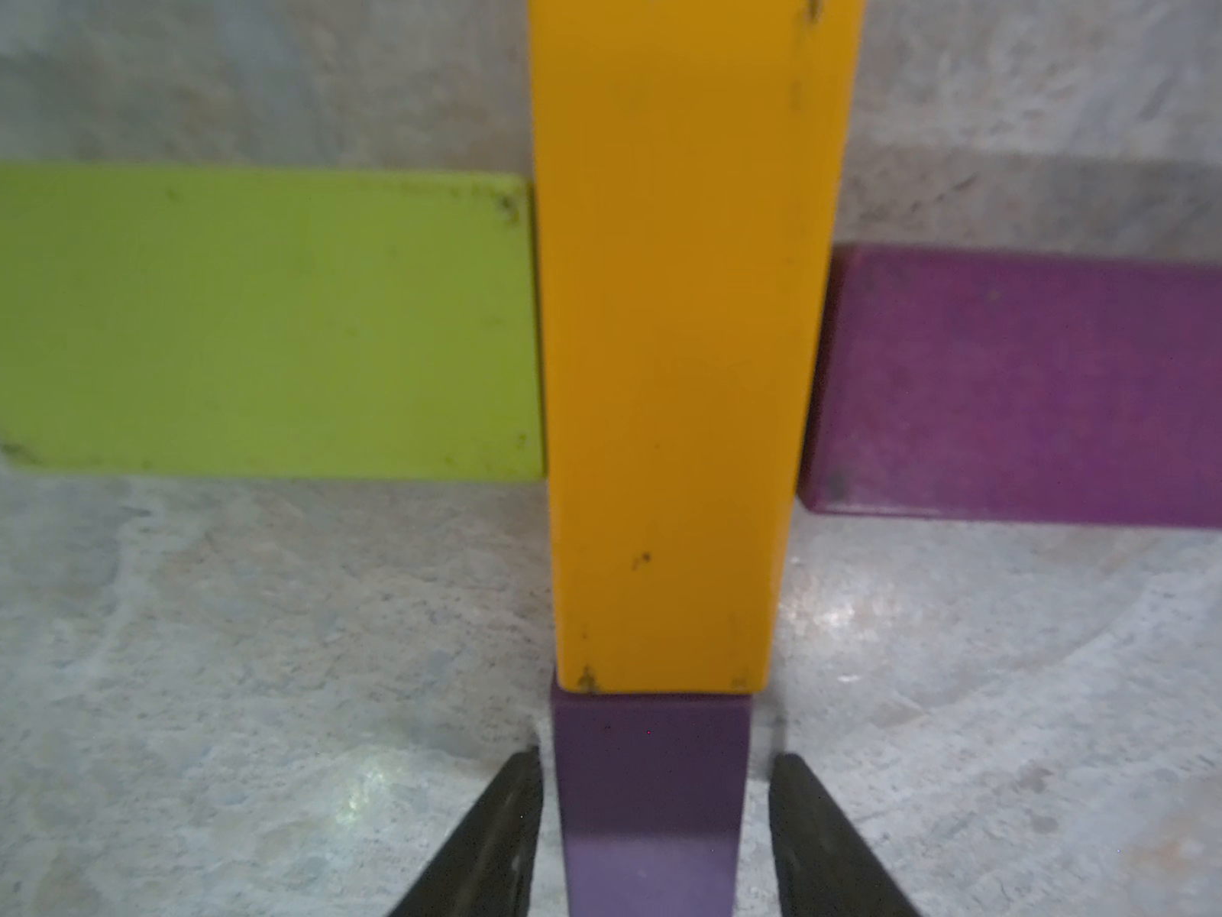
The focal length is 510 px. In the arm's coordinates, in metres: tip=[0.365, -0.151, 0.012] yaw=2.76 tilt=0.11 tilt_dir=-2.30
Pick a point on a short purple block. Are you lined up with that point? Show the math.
Short purple block: at (651, 795)
Spot straight below the gripper: (658, 772)
Offset right in the picture ≈ -0.002 m
Offset up in the picture ≈ 0.013 m, ignoring height (the point only appears below the landing spot because of the viewpoint)
Picture right, in the arm's axes = (cos(yaw), sin(yaw)) = (cos(2.76), sin(2.76)) = (-0.928, 0.372)
Picture up, in the arm's axes = (-sin(yaw), cos(yaw)) = (-0.372, -0.928)
Move = offset right · picture right + offset up · picture up = -0.002 · (-0.928, 0.372) + 0.013 · (-0.372, -0.928) = (-0.003, -0.013) m
Goal = tip + move = (0.365, -0.151) + (-0.003, -0.013) = (0.362, -0.164) m
Distance to move = √((-0.003)² + (-0.013)²) = 0.013 m
Lined up (within 0.02 m)? 0.013 < 0.02, so yes
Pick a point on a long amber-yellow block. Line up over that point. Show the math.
Long amber-yellow block: at (683, 356)
Spot straight below the gripper: (658, 772)
Offset right in the picture ≈ 0.002 m
Offset up in the picture ≈ 0.073 m
Picture right, in the arm's axes = (cos(yaw), sin(yaw)) = (cos(2.76), sin(2.76)) = (-0.928, 0.372)
Picture up, in the arm's axes = (-sin(yaw), cos(yaw)) = (-0.372, -0.928)
Move = offset right · picture right + offset up · picture up = 0.002 · (-0.928, 0.372) + 0.073 · (-0.372, -0.928) = (-0.029, -0.067) m
Goal = tip + move = (0.365, -0.151) + (-0.029, -0.067) = (0.336, -0.218) m
Distance to move = √((-0.029)² + (-0.067)²) = 0.073 m
Lined up before moving (within 0.02 m)? 0.073 ≥ 0.02, so no
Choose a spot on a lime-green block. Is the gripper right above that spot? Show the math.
Lime-green block: at (253, 324)
Spot straight below the gripper: (658, 772)
Offset right in the picture ≈ -0.042 m
Offset up in the picture ≈ 0.077 m
Picture right, in the arm's axes = (cos(yaw), sin(yaw)) = (cos(2.76), sin(2.76)) = (-0.928, 0.372)
Picture up, in the arm's axes = (-sin(yaw), cos(yaw)) = (-0.372, -0.928)
Move = offset right · picture right + offset up · picture up = -0.042 · (-0.928, 0.372) + 0.077 · (-0.372, -0.928) = (0.010, -0.087) m
Goal = tip + move = (0.365, -0.151) + (0.010, -0.087) = (0.375, -0.238) m
Distance to move = √(0.010² + (-0.087)²) = 0.088 m
Lined up (within 0.02 m)? 0.088 ≥ 0.02, so no
